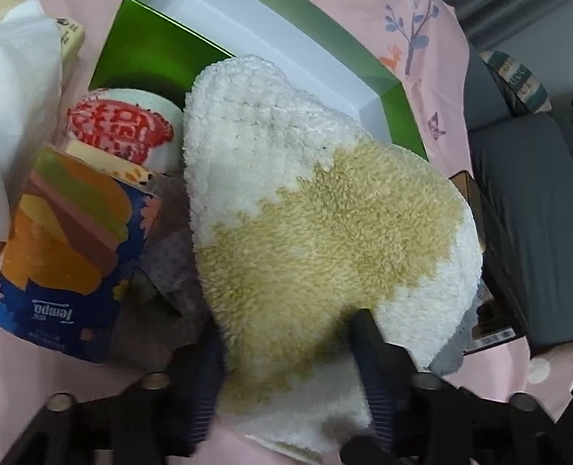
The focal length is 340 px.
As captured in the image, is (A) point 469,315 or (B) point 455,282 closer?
(B) point 455,282

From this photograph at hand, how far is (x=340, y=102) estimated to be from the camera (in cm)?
37.3

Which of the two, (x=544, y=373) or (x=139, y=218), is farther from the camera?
(x=544, y=373)

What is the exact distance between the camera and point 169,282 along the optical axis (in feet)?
0.43

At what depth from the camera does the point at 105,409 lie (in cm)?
6.8

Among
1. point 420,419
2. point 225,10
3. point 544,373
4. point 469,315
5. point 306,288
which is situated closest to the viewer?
point 420,419

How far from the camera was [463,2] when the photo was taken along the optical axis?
935 mm

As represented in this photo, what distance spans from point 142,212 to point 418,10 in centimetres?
64.4

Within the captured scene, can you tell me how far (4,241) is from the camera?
9.2 centimetres

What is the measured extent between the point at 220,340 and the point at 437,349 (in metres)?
0.09

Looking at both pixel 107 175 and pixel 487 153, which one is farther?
pixel 487 153

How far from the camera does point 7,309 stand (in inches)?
3.46

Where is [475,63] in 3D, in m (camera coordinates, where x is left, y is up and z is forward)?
(-0.563, 0.507, 0.805)

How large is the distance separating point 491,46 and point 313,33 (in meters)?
1.32

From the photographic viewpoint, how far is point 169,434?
0.07 m

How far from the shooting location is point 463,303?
0.426ft

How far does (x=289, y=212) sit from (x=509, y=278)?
25.3 centimetres

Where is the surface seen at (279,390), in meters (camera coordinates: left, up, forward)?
(0.002, -0.055, 0.108)

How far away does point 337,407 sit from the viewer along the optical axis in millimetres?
114

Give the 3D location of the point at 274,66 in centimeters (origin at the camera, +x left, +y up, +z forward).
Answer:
(0.5, 6.6, 12.2)

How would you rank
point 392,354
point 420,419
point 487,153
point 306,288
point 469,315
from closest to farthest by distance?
1. point 420,419
2. point 392,354
3. point 306,288
4. point 469,315
5. point 487,153

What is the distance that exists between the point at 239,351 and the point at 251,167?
0.199 ft

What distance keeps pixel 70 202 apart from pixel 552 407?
0.94 metres
